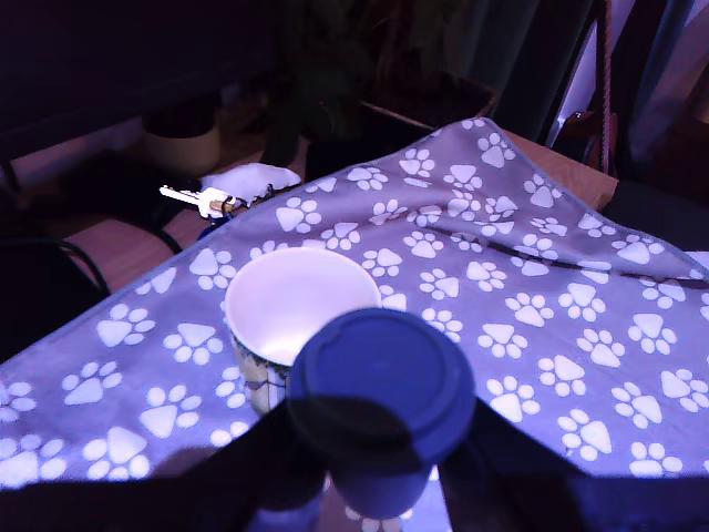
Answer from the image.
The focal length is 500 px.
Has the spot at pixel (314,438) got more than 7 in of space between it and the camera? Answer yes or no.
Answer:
no
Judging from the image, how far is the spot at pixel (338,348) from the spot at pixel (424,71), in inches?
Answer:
18.4 in
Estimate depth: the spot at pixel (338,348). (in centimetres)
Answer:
10.0 cm
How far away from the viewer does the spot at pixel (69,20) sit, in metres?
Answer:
0.261 m
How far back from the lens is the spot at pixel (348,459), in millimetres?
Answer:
87 mm
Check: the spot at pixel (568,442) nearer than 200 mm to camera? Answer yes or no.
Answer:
no
